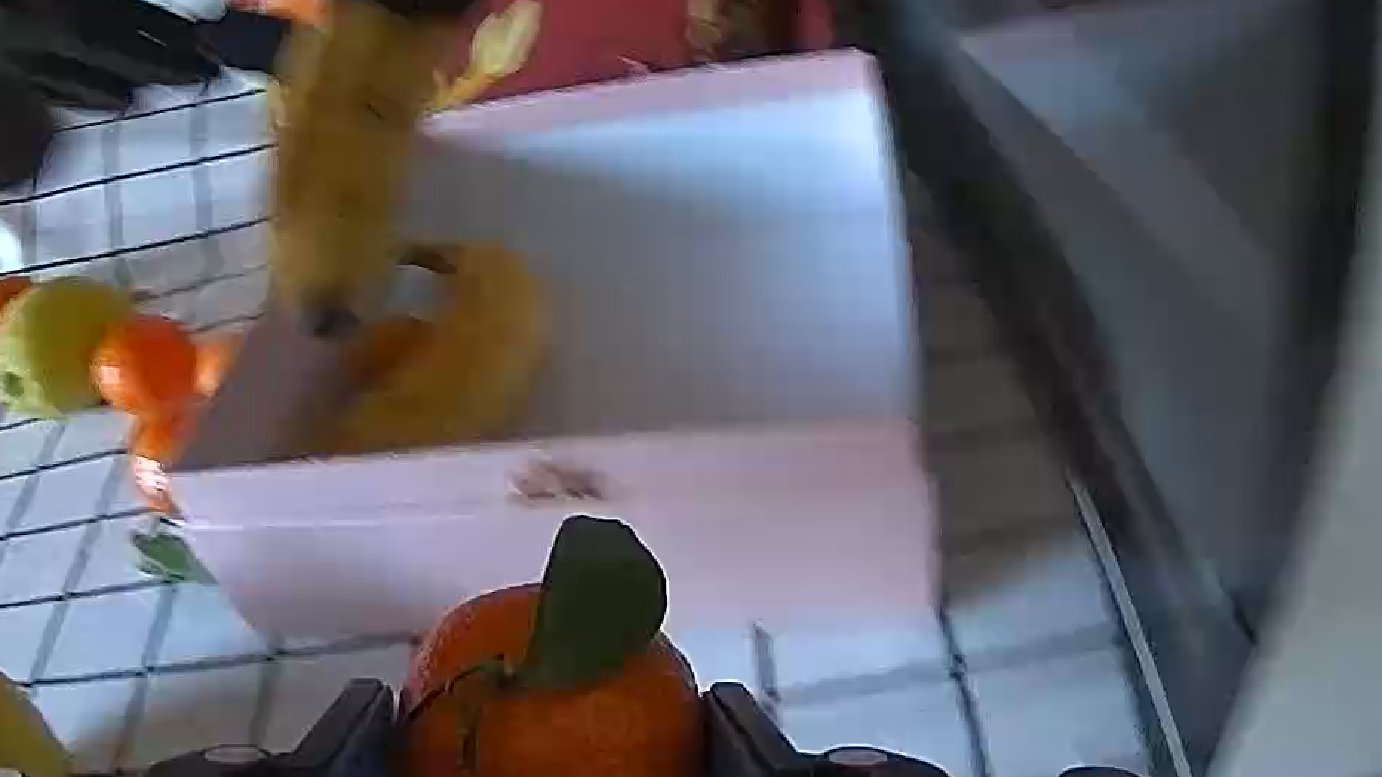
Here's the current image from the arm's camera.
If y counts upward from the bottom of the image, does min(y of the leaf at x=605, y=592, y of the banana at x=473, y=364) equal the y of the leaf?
yes

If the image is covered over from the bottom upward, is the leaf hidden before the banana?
yes

